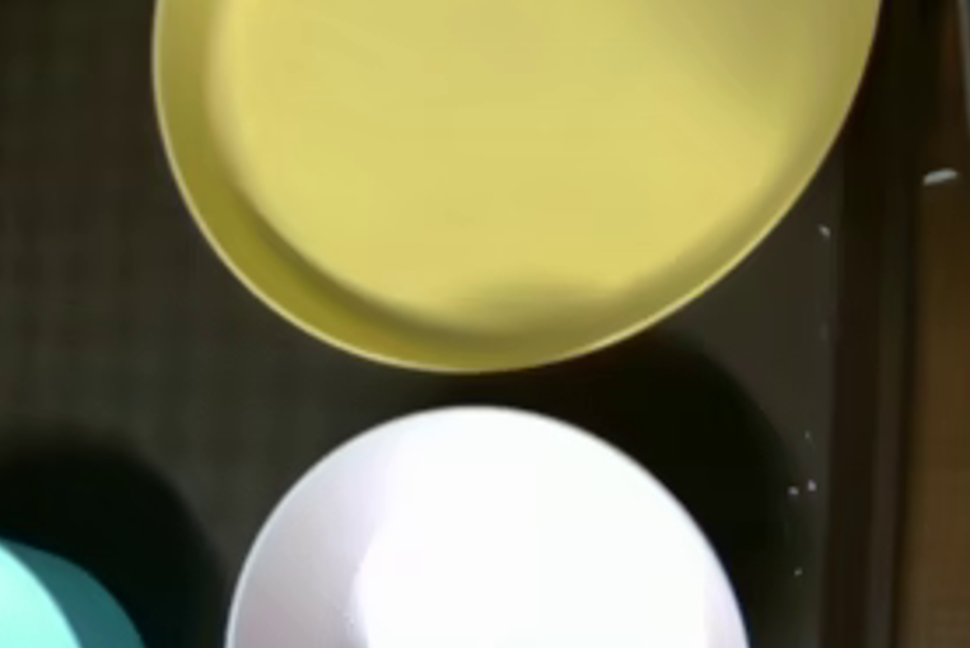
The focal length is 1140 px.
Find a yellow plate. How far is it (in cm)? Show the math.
Location: (513, 47)
Edges: (162, 110), (845, 110)
Span in the image = 845 - 162 = 683 px
Real span ≈ 17.6 cm
Distance = focal length × real span / span in the image = 1140 × 17.6 / 683 = 29.4 cm
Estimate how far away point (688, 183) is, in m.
0.28
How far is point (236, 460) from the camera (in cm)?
32.1
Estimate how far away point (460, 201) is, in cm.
29.8
